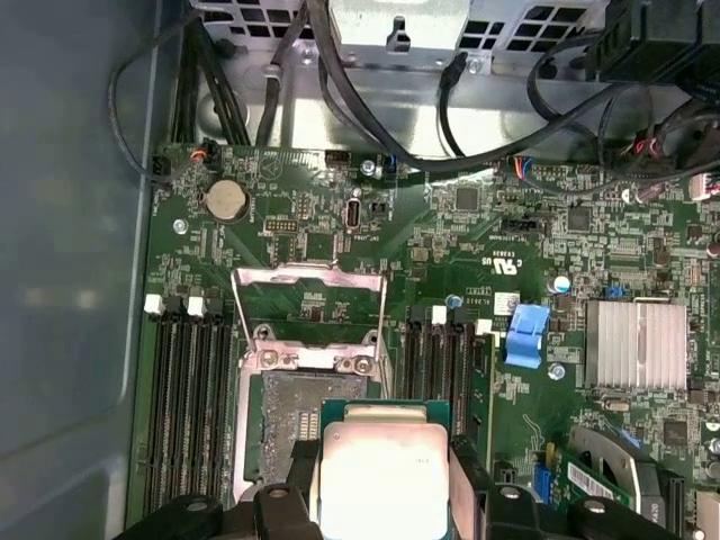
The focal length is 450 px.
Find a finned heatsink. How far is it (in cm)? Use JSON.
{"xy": [636, 342], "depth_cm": 21.4}
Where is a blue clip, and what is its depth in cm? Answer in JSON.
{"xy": [527, 333], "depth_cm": 22.1}
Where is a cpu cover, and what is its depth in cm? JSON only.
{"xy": [309, 277], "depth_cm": 22.6}
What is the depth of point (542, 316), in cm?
21.8
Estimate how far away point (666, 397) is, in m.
0.222
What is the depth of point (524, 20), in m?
0.214
